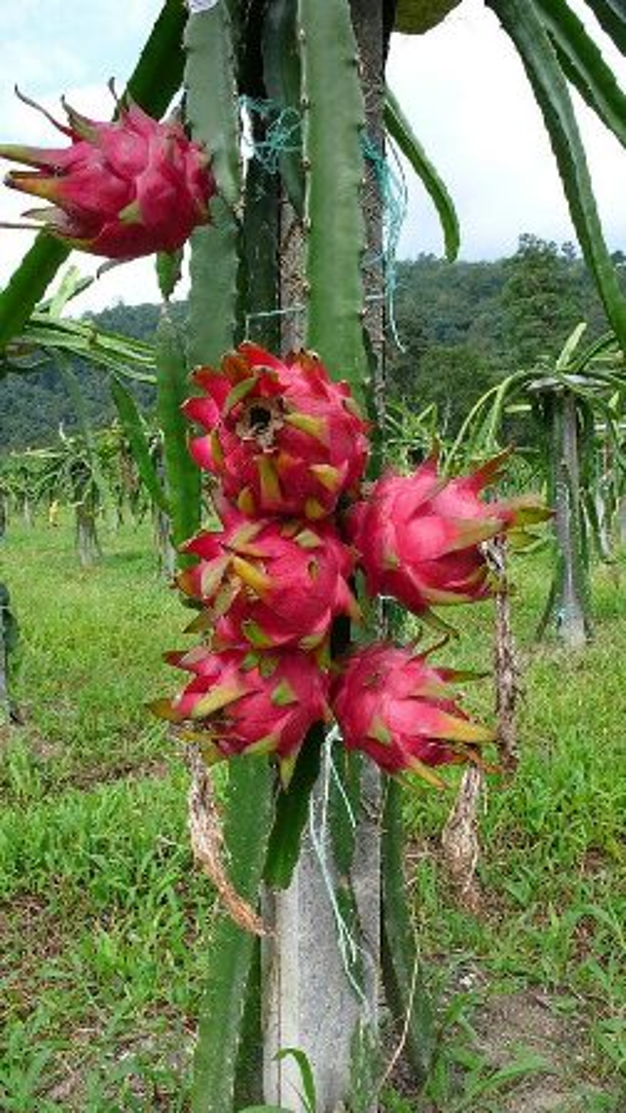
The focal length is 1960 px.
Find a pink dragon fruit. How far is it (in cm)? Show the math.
Location: (433, 535)
Edge pixels: (361, 560), (532, 500)
Size in the image = √((532 - 361)² + (560 - 500)²) = 181 px
True size ≈ 11.5 cm
Distance = focal length · true size / size in the image = 1960 · 11.5 / 181 = 124.5 cm
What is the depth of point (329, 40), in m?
1.522
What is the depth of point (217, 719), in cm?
127.6
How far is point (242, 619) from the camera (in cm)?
122.9
